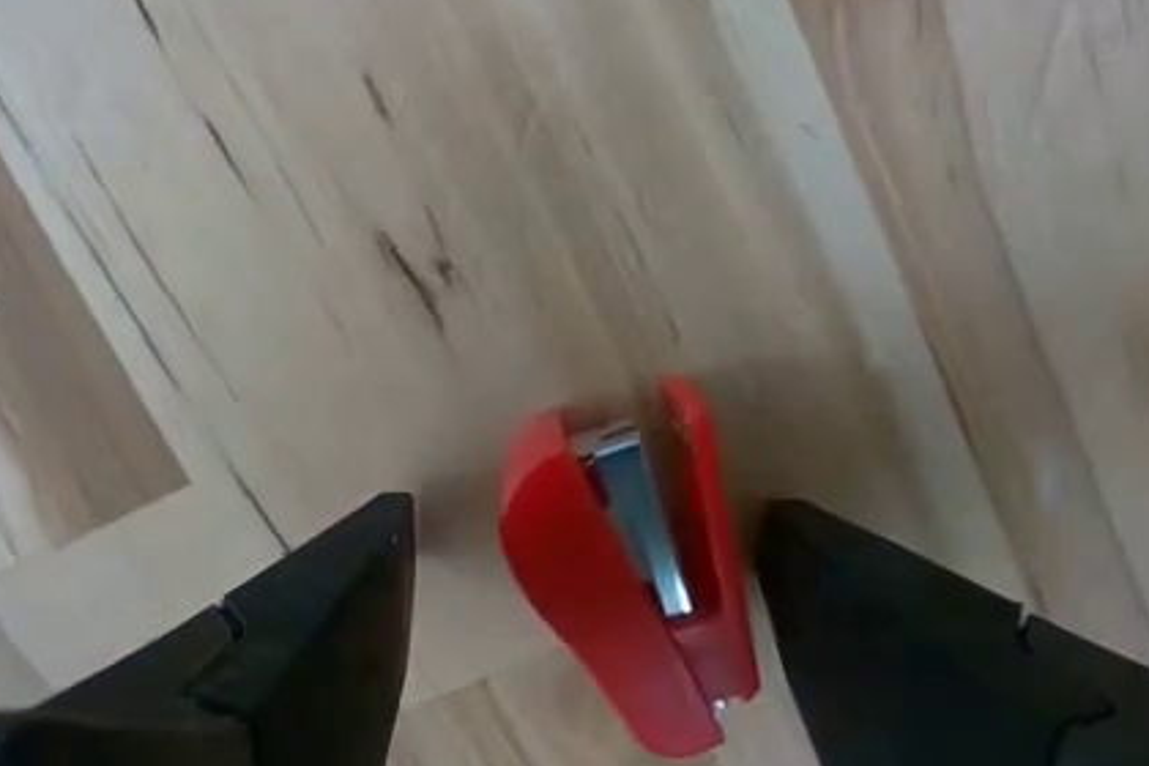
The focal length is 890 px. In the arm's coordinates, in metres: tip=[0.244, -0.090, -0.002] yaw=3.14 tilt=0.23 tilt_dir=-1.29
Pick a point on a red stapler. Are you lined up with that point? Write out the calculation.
Red stapler: pixel (633, 564)
Spot straight below the gripper: (597, 554)
Error right in the picture ≈ 0.004 m
Error up in the picture ≈ 0.003 m
Picture right, in the arm's axes = (cos(yaw), sin(yaw)) = (cos(3.14), sin(3.14)) = (-1.000, 0.002)
Picture up, in the arm's axes = (-sin(yaw), cos(yaw)) = (-0.002, -1.000)
Move = error right * picture right + error up * picture up = 0.004 * (-1.000, 0.002) + 0.003 * (-0.002, -1.000) = (-0.004, -0.003) m
New position = tip + move = (0.244, -0.090) + (-0.004, -0.003) = (0.240, -0.093) m
Distance to move = sqrt((-0.004)^2 + (-0.003)^2) = 0.005 m
Lined up (within 0.02 m)? 0.005 < 0.02, so yes
